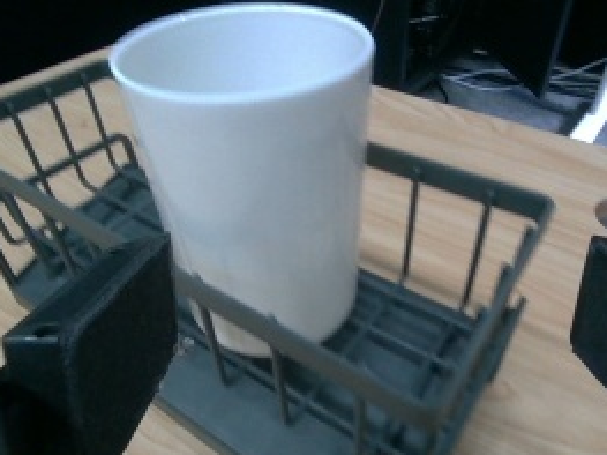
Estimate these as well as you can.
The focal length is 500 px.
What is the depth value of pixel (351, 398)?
190mm
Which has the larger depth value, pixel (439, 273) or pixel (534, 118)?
pixel (534, 118)
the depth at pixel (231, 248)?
145mm
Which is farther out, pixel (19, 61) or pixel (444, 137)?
pixel (19, 61)
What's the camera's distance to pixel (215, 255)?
149mm
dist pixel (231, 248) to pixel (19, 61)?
1196mm
